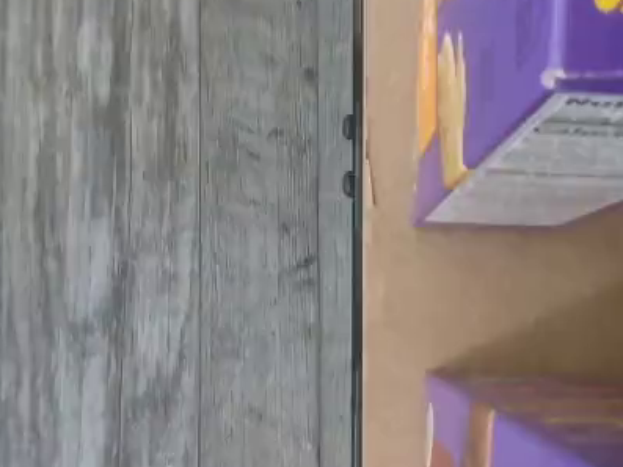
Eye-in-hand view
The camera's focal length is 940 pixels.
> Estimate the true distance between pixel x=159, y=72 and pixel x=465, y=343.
Approximately 0.17 m.
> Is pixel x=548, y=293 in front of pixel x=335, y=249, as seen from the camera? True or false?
true
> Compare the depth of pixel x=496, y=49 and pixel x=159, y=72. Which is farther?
It would be pixel x=159, y=72.
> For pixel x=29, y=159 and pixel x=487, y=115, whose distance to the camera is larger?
Pixel x=29, y=159 is further away.
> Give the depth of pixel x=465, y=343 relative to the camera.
About 0.31 m.
